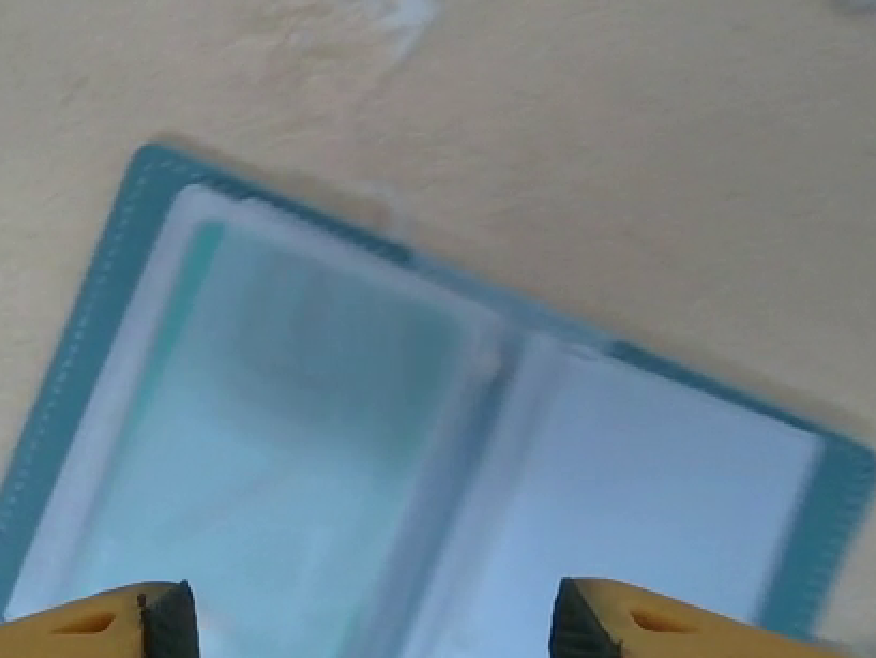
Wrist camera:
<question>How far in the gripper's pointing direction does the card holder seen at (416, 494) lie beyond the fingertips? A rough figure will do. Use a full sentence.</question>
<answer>The along-axis distance from the fingertips to the card holder seen at (416, 494) works out to 0.06 m.</answer>
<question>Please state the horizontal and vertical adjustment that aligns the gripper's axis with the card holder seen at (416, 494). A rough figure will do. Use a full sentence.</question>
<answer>The alignment correction needed for the card holder seen at (416, 494) in the gripper frame is 0.01 m right and 0.03 m down.</answer>
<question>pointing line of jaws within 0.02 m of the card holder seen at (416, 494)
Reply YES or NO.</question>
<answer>NO</answer>
